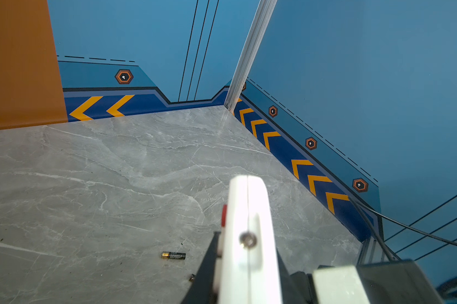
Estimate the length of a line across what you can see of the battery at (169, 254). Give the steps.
Physical size ~ 4.4 cm
Edge pixels: (161, 254), (185, 256)
Size in the image = sqrt((185 - 161)**2 + (256 - 254)**2) = 24 px
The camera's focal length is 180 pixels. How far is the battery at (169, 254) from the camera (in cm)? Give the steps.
Distance = focal length * physical size / size in the image = 180 * 4.4 / 24 = 33.0 cm
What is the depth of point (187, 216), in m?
0.419
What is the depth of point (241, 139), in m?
0.716
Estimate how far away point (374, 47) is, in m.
0.511
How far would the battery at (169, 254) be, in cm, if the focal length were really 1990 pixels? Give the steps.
Distance = focal length * physical size / size in the image = 1990 * 4.4 / 24 = 364.8 cm
